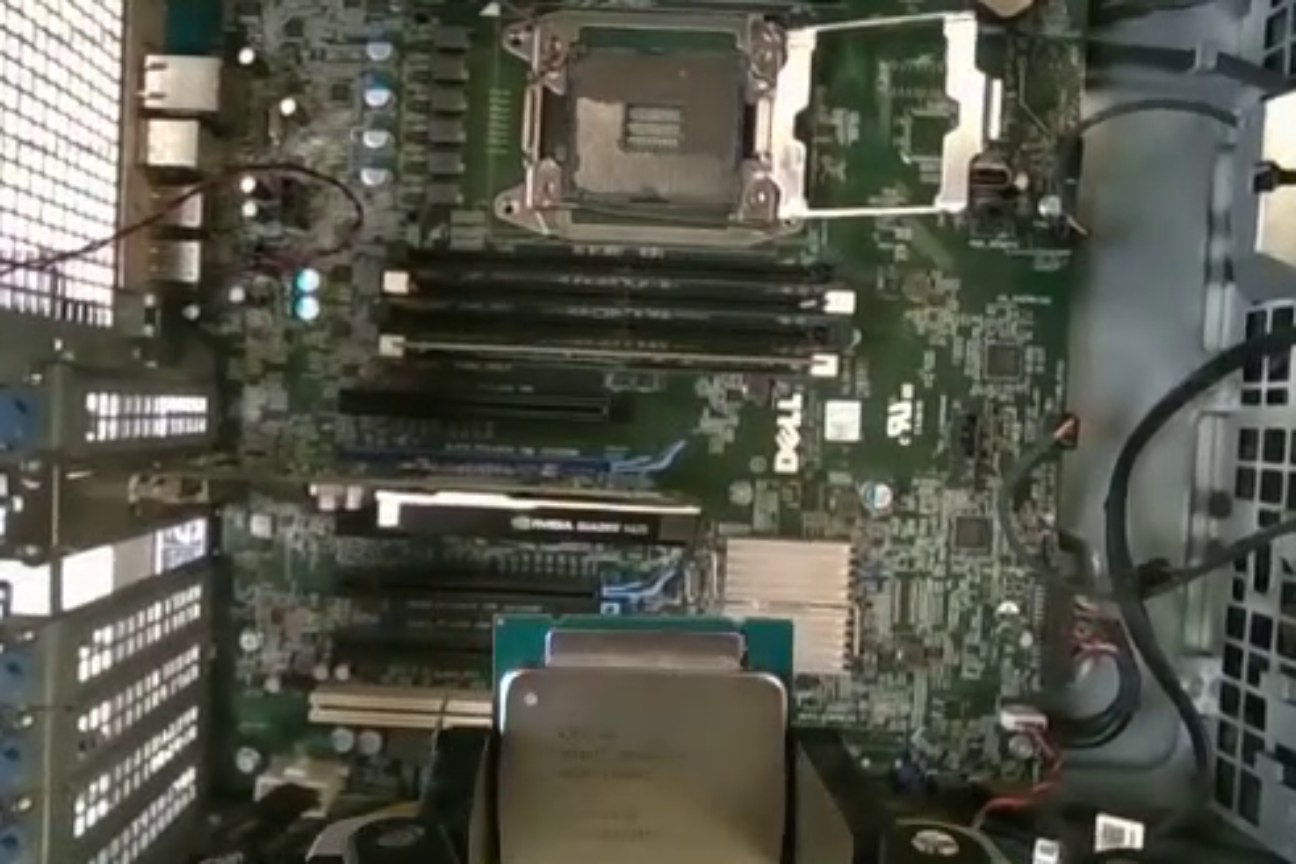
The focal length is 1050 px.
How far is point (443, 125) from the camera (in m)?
0.342
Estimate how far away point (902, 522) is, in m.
0.353
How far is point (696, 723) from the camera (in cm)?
15.6
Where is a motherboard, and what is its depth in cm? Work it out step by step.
Pixel: (654, 291)
Edge pixels: (204, 318), (1065, 318)
Span in pixels = 1065 - 204 = 861 px
Real span ≈ 29.1 cm
Distance = focal length · real span / span in pixels = 1050 · 29.1 / 861 = 35.5 cm
